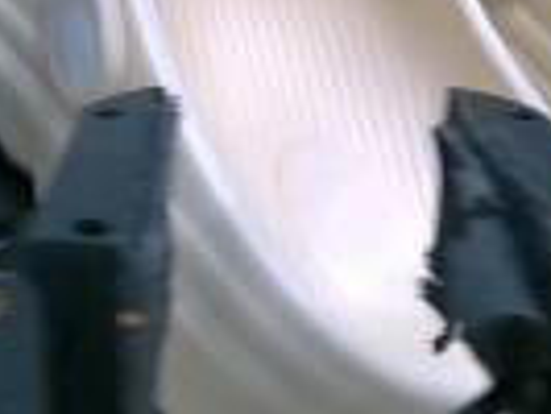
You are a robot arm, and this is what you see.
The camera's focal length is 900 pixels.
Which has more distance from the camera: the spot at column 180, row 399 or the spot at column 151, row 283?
the spot at column 180, row 399
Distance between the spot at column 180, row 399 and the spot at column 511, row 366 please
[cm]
9.2 cm
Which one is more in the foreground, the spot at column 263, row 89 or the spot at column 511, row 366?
the spot at column 511, row 366
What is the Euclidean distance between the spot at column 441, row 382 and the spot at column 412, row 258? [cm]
3.1 cm
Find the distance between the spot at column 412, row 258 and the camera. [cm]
17.8 cm
